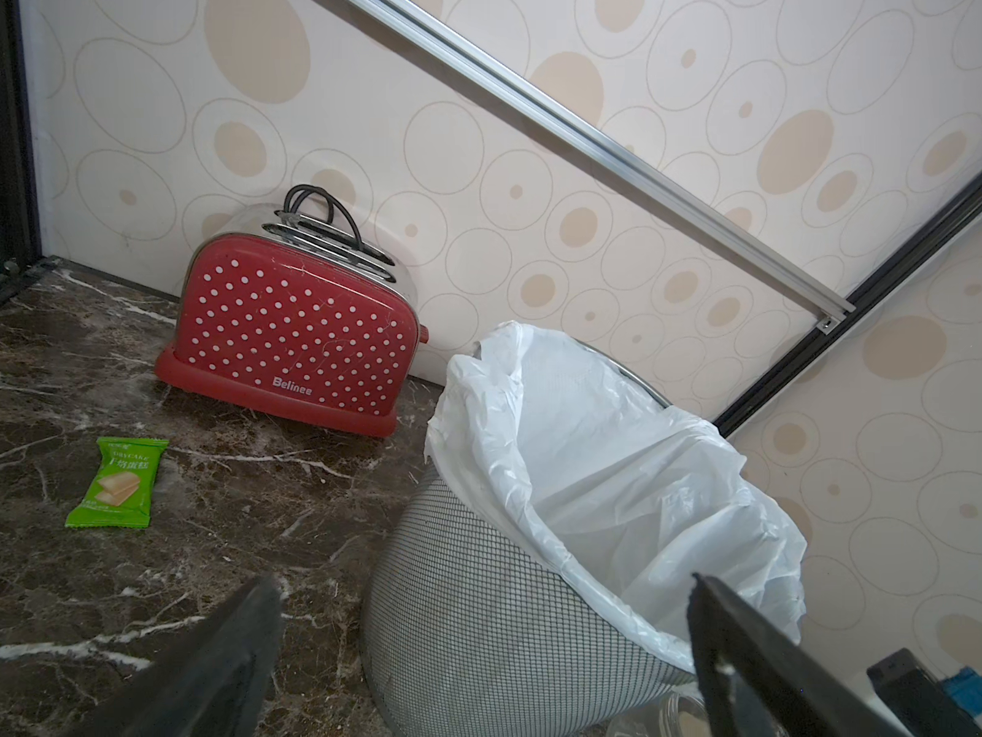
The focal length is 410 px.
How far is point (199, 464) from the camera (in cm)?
42.6
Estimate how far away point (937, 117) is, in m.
0.59
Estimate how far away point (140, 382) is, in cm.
45.7
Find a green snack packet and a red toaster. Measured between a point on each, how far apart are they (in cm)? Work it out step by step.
Green snack packet: at (116, 505), depth ≈ 35.6 cm
Red toaster: at (301, 331), depth ≈ 45.6 cm
Difference in the image plane ≈ 19.0 cm
Depth difference = 45.6 - 35.6 = 10.0 cm
Total distance = √(difference in the image plane² + depth difference²) = √(19.0² + 10.0²) = 21.5 cm
